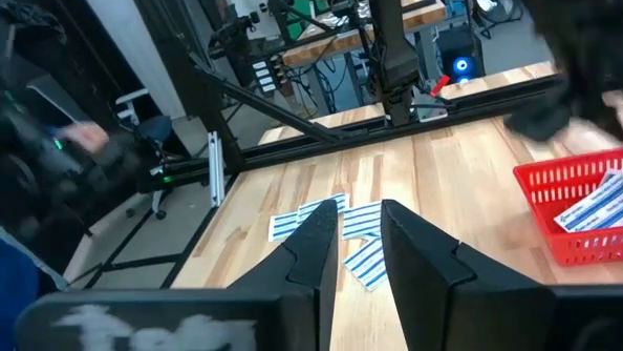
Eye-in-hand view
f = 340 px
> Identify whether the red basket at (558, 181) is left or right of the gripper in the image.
From what I can see, right.
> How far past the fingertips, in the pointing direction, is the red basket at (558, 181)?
261 mm along the approach axis.
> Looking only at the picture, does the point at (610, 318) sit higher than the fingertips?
No.
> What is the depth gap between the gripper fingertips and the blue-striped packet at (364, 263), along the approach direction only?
Something like 257 mm.
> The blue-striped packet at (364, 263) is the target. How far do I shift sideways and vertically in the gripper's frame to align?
Move 29 mm to the right and 214 mm down.
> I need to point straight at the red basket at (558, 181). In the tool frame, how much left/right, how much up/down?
The in-plane displacement from the gripper axis to the red basket at (558, 181) amounts to 249 mm to the right and 105 mm down.
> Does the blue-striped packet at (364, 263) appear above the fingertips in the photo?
No.
